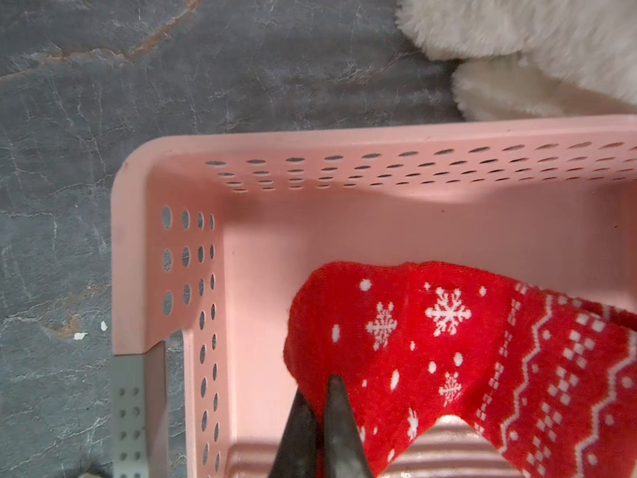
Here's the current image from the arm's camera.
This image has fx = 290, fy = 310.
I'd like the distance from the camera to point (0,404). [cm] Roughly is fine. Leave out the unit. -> 17
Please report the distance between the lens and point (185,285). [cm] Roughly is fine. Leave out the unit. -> 13
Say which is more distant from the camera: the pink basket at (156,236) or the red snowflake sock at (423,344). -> red snowflake sock
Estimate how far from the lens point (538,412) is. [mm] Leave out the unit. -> 129
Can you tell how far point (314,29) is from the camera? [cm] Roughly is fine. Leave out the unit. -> 18
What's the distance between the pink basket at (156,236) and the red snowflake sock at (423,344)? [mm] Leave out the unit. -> 110
